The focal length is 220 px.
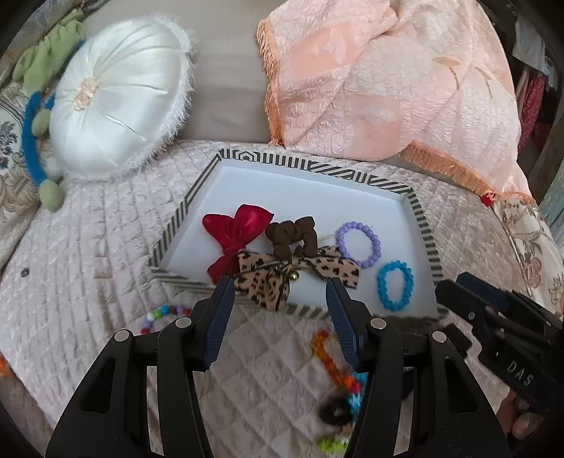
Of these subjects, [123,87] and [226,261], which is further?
[123,87]

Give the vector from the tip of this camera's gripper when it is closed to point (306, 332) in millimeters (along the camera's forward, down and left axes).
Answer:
(67, 65, -27)

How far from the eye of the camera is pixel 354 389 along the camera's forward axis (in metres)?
0.145

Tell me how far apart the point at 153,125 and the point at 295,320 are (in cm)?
37.1

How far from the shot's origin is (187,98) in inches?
12.33

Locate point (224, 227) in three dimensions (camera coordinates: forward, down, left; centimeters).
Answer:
(23.3, -0.4, 6.0)

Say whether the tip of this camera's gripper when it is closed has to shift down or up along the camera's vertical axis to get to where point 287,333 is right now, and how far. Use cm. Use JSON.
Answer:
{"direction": "down", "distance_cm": 6.5}

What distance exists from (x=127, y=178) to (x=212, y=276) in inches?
11.64

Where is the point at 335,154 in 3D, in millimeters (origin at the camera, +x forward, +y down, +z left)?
(414, -156, -113)

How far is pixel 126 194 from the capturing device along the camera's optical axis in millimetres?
302

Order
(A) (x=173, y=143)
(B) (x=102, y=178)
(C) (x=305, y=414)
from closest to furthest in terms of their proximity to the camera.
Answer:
(C) (x=305, y=414) < (B) (x=102, y=178) < (A) (x=173, y=143)

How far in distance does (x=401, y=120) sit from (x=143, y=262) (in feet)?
1.624

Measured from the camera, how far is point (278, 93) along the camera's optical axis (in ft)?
1.092

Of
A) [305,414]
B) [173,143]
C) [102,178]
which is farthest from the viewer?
[173,143]

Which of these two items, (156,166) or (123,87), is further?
(156,166)

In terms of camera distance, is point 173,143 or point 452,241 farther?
point 173,143

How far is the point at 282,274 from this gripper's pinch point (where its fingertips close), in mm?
61

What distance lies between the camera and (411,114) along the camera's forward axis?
1.065 feet

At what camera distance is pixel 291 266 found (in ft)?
0.718

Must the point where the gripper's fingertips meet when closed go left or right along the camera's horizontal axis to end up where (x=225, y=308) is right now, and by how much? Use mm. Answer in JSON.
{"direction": "left", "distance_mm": 25}

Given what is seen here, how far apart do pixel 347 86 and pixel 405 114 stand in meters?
0.127

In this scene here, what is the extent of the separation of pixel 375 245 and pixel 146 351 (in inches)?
10.80

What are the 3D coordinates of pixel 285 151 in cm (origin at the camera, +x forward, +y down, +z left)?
(42.3, -16.3, -1.3)

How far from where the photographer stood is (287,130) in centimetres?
40.4

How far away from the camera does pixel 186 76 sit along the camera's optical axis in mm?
298

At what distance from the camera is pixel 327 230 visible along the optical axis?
282mm

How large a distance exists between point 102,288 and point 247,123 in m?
0.418
